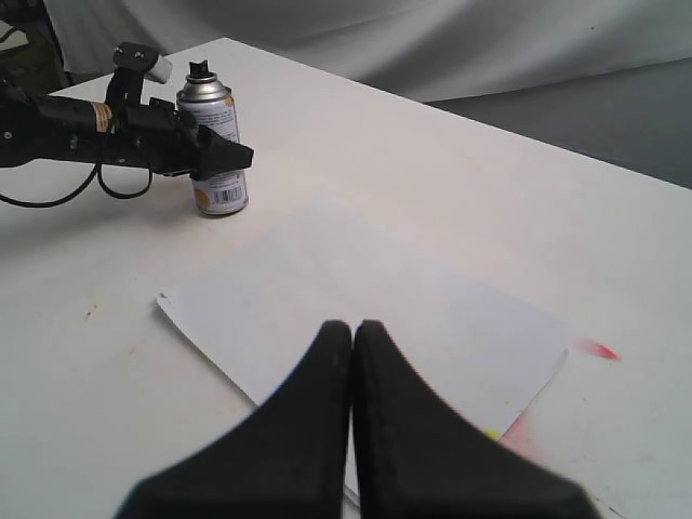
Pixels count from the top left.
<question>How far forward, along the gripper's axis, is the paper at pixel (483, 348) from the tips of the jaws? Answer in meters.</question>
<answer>Around 0.280m.</answer>
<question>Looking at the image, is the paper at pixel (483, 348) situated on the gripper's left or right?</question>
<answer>Right.</answer>
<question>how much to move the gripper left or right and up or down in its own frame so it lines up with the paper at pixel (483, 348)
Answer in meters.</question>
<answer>0.117m right, then 0.167m down.</answer>
